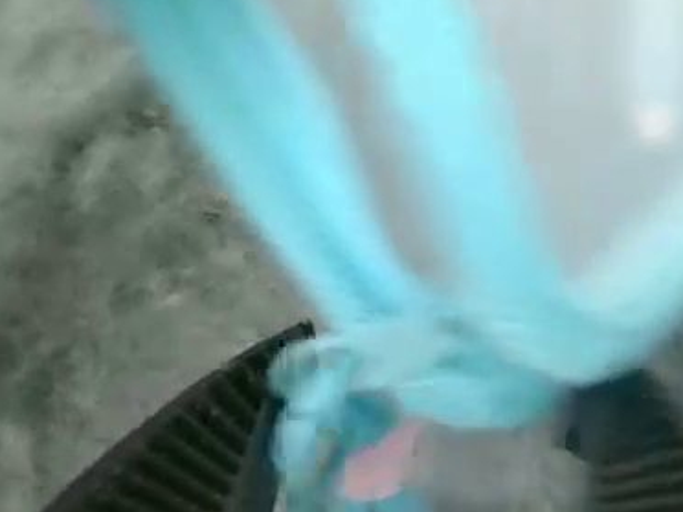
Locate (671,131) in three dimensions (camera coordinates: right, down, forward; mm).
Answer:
(68, -26, 168)

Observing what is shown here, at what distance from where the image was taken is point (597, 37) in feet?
0.55

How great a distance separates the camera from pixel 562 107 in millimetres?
166

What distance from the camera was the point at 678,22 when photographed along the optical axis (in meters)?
0.17

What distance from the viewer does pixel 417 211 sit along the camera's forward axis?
15.7cm

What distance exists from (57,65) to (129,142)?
2.1 centimetres

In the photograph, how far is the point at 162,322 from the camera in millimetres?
162

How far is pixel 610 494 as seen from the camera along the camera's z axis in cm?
9.4

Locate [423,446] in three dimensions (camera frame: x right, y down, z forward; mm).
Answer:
(16, 38, 164)

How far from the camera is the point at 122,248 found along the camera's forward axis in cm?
16.4

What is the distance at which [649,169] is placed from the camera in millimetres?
166

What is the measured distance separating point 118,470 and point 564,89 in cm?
11.5

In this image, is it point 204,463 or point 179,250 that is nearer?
point 204,463

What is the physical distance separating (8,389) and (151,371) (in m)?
0.03

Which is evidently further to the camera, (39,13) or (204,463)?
(39,13)

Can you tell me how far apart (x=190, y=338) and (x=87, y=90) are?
5.4 cm

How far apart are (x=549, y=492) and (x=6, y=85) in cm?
13.4

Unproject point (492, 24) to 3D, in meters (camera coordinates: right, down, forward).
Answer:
(0.031, -0.047, 0.166)

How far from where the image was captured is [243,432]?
11.0 centimetres

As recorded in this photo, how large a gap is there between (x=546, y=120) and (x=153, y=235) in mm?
82

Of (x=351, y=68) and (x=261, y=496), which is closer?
(x=261, y=496)
